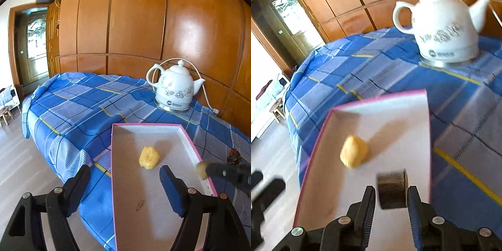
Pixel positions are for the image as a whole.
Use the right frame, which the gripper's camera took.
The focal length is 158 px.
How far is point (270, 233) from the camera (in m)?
0.88
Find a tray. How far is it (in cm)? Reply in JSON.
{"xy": [398, 122], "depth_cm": 24.7}
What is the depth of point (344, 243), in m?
0.06
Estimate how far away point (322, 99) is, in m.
0.40
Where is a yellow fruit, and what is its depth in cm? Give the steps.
Position in the image: (353, 155)
Opposite edges: (345, 166), (362, 139)
Size in the image = √((362 - 345)² + (166 - 139)²) = 32 px
Physical size ≈ 4.6 cm
Depth = focal length × physical size / size in the image = 158 × 4.6 / 32 = 22.7 cm
